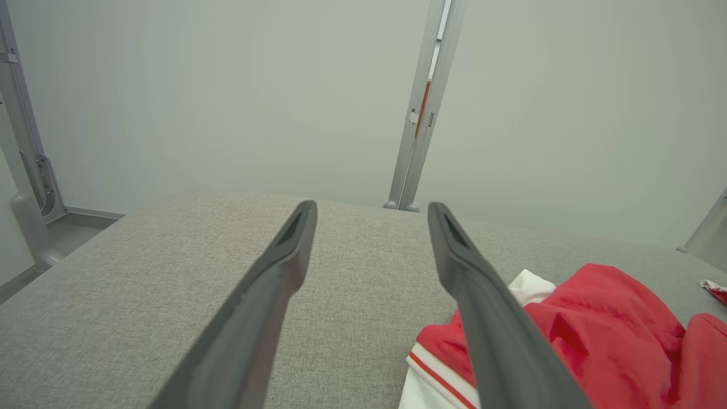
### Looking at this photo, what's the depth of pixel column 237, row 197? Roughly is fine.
Somewhere near 0.45 meters.

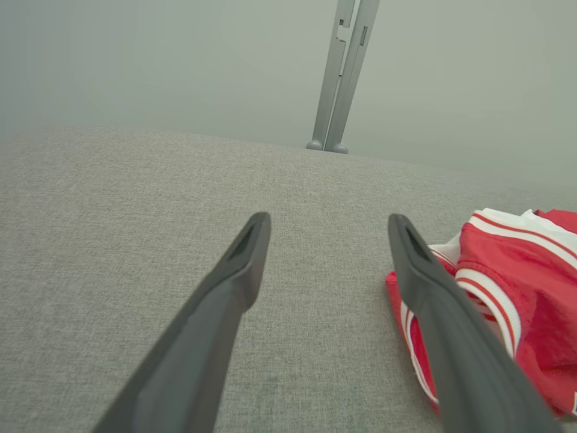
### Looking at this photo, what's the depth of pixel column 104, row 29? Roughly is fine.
Somewhere near 0.57 meters.

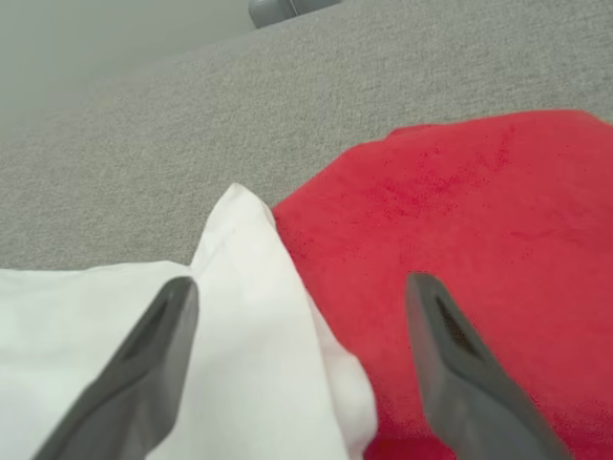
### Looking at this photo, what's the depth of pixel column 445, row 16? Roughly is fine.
Somewhere near 0.26 meters.

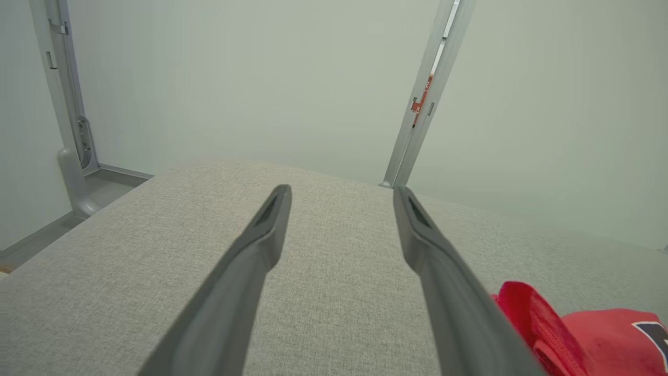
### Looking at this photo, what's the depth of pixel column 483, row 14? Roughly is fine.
Somewhere near 0.59 meters.

